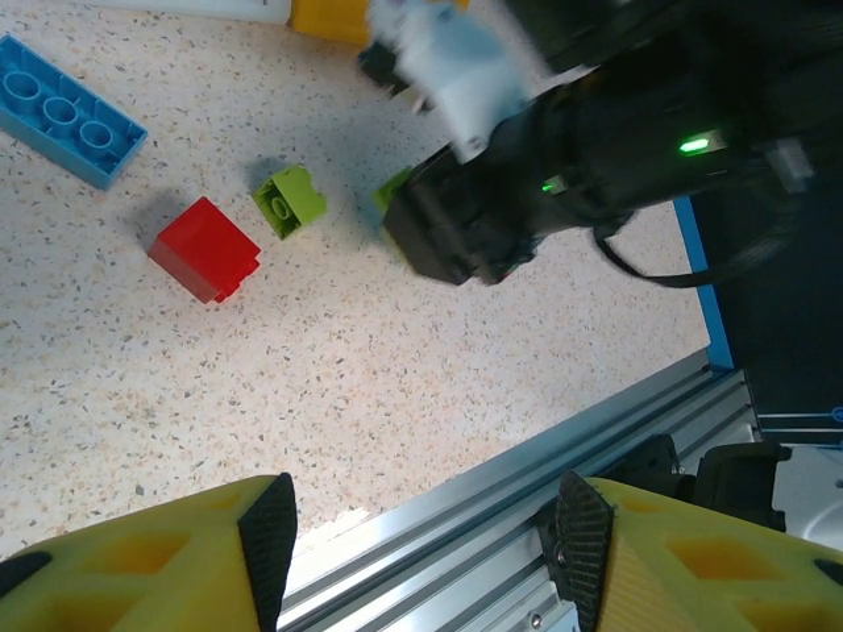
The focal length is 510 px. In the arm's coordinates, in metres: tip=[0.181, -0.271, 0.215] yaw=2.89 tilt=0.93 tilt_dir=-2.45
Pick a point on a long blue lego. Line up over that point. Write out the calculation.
Long blue lego: at (66, 112)
Where the gripper would land: (174, 461)
Gap right in the picture ~ -0.067 m
Gap up in the picture ~ 0.156 m
Picture right, in the arm's axes = (cos(yaw), sin(yaw)) = (cos(2.89), sin(2.89)) = (-0.969, 0.249)
Picture up, in the arm's axes = (-sin(yaw), cos(yaw)) = (-0.249, -0.969)
Move = gap right * picture right + gap up * picture up = -0.067 * (-0.969, 0.249) + 0.156 * (-0.249, -0.969) = (0.026, -0.168) m
Goal = tip + move = (0.181, -0.271) + (0.026, -0.168) = (0.207, -0.439) m
Distance to move = sqrt(0.026**2 + (-0.168)**2) = 0.170 m
Lined up before the move (within 0.02 m)? 0.170 >= 0.02, so no
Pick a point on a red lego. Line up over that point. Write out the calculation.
Red lego: at (204, 248)
Where the gripper would land: (174, 461)
Gap right in the picture ~ -0.003 m
Gap up in the picture ~ 0.101 m
Picture right, in the arm's axes = (cos(yaw), sin(yaw)) = (cos(2.89), sin(2.89)) = (-0.969, 0.249)
Picture up, in the arm's axes = (-sin(yaw), cos(yaw)) = (-0.249, -0.969)
Move = gap right * picture right + gap up * picture up = -0.003 * (-0.969, 0.249) + 0.101 * (-0.249, -0.969) = (-0.022, -0.099) m
Goal = tip + move = (0.181, -0.271) + (-0.022, -0.099) = (0.159, -0.370) m
Distance to move = sqrt((-0.022)**2 + (-0.099)**2) = 0.101 m
Lined up before the move (within 0.02 m)? 0.101 >= 0.02, so no
